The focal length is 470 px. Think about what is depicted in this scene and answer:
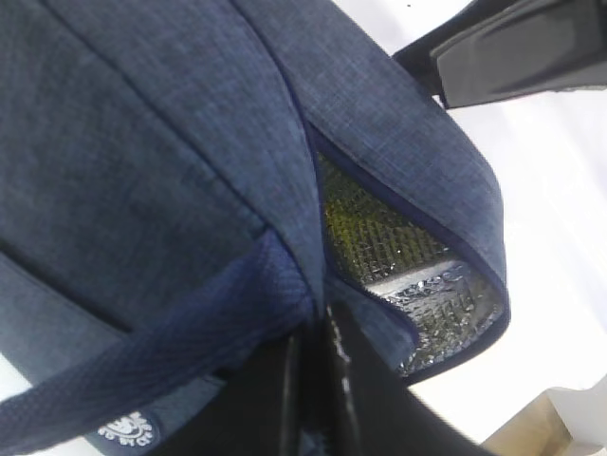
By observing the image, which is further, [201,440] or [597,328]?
[597,328]

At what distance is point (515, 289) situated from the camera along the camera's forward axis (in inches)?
15.33

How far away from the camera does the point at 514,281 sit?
392mm

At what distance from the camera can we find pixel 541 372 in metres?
0.37

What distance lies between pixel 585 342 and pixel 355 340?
15.43 inches

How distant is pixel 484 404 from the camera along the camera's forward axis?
1.105ft

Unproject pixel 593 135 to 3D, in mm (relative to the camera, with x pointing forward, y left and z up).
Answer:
(520, -320, 85)

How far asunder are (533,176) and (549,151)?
0.153 feet

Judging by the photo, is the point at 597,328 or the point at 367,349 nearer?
the point at 367,349

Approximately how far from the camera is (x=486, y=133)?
0.45 meters

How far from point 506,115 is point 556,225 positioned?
11.7 cm

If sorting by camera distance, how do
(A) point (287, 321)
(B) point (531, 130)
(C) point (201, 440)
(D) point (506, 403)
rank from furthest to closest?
(B) point (531, 130), (D) point (506, 403), (A) point (287, 321), (C) point (201, 440)

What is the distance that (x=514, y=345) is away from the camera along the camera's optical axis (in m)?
0.37

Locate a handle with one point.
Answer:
(143, 351)

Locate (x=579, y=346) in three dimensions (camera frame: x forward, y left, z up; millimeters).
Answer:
(402, -236, -114)

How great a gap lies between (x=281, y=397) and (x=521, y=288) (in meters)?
0.36

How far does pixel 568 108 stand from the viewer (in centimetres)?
51.8

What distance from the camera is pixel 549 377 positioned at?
0.38 m
